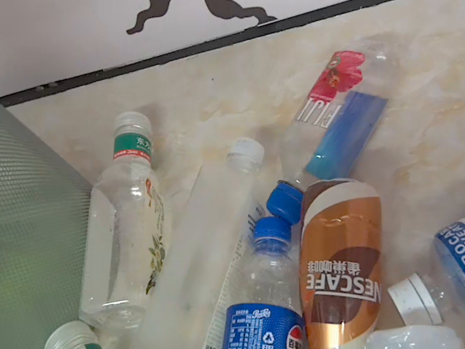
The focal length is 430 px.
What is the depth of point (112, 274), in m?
0.352
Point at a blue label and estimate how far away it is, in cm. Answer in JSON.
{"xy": [264, 335], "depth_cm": 28.1}
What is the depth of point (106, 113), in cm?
54.5
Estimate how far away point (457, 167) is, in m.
0.341
